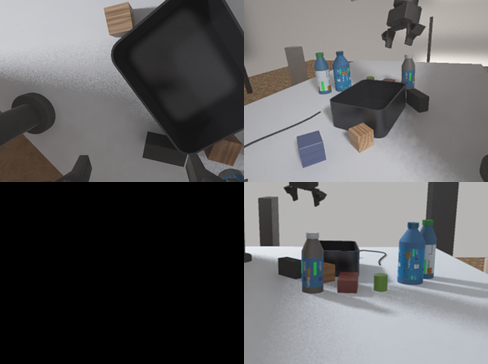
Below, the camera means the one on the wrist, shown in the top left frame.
**Are my finger tips less than 3 inches off from the box at column 162, row 150? Return a boolean.**
False

**Figure out whether the cube at column 225, row 151 lies left or right of the hand.**
Right.

**The gripper needs to line up with the block at column 119, row 19; what side-to-side move does that take? No need to be exact. Write numbers in words.**
Left one inch.

**How far is the block at column 119, row 19 beyond where the jaws currently end, along the gripper axis? No need to be exact. Write numbers in words.**
Eight inches.

